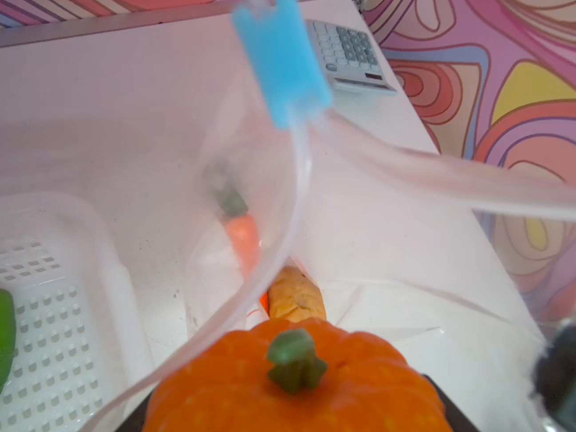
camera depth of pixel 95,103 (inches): 14
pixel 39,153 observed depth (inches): 12
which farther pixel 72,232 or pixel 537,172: pixel 537,172
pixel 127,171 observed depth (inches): 13
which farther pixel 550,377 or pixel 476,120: pixel 476,120
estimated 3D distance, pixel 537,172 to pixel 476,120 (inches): 5
